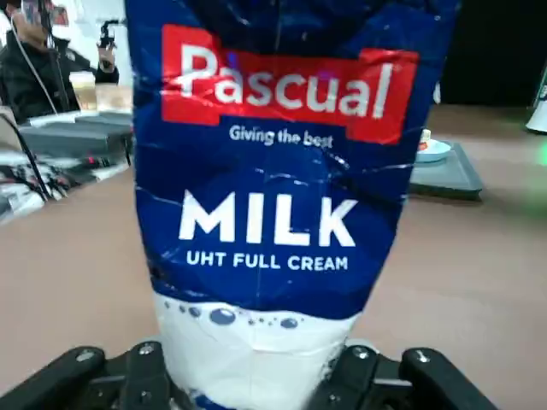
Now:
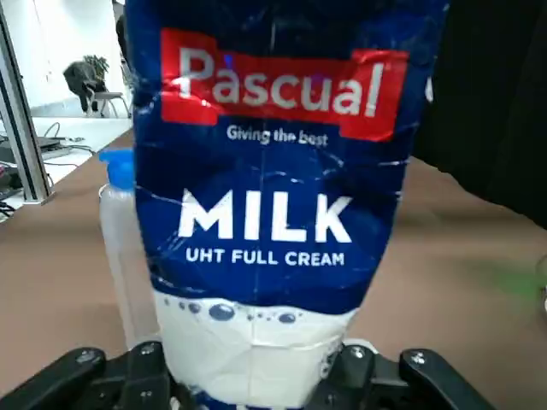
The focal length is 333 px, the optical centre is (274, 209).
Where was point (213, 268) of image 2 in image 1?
moved
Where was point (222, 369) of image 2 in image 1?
moved
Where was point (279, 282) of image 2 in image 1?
moved
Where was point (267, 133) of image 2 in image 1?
moved
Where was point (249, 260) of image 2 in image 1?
moved
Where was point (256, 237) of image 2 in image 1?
moved
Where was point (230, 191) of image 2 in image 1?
moved
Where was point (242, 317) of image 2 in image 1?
moved
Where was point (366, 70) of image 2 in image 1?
moved
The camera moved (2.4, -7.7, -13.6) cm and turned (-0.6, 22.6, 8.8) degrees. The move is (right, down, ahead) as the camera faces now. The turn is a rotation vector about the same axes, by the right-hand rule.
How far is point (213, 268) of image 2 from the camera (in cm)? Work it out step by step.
In image 1: it moved, so can't triangulate
Depth by eye ≈ 7.7 cm
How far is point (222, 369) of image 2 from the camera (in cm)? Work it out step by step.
In image 1: it moved, so can't triangulate
Depth by eye ≈ 8.5 cm
